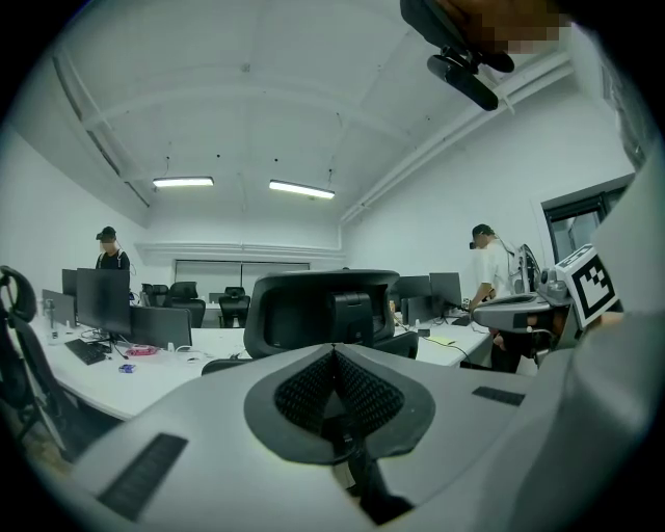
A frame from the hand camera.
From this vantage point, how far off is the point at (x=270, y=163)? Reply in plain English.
Depth: 2.61 m.
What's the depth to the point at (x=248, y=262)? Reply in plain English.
Looks like 3.83 m.
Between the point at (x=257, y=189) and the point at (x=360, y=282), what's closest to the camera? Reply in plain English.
The point at (x=360, y=282) is nearer.
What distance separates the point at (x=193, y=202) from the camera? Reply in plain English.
I'd say 2.93 m.
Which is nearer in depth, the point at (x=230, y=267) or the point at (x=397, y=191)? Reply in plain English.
The nearer one is the point at (x=397, y=191).
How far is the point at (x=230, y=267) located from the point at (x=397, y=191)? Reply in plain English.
I get 4.23 m.
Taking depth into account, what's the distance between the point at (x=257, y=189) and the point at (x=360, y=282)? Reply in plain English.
I'd say 3.97 m.
